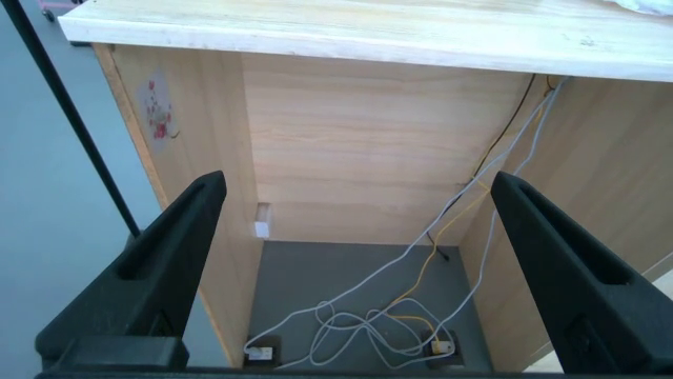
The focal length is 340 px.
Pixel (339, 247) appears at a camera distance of 134 centimetres.
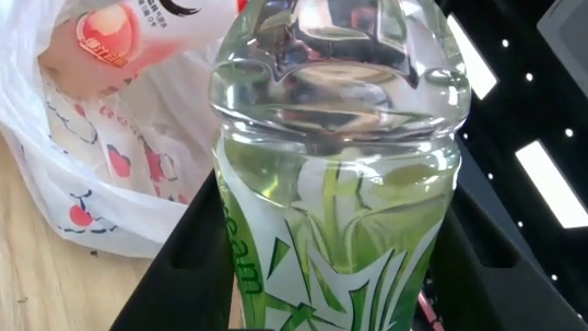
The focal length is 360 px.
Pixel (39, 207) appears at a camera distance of 23 centimetres.
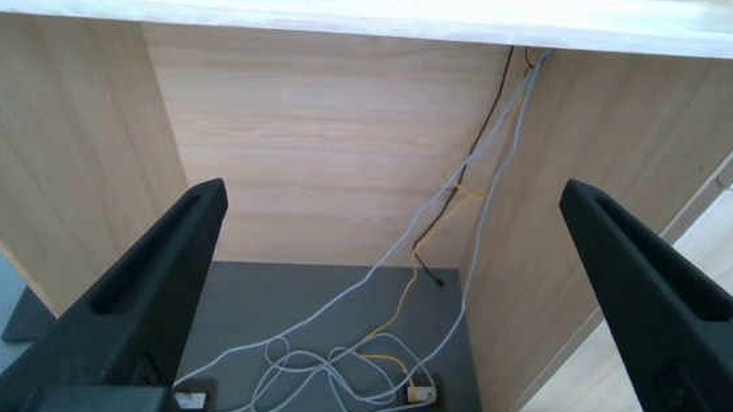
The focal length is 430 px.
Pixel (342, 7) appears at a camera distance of 33 centimetres.
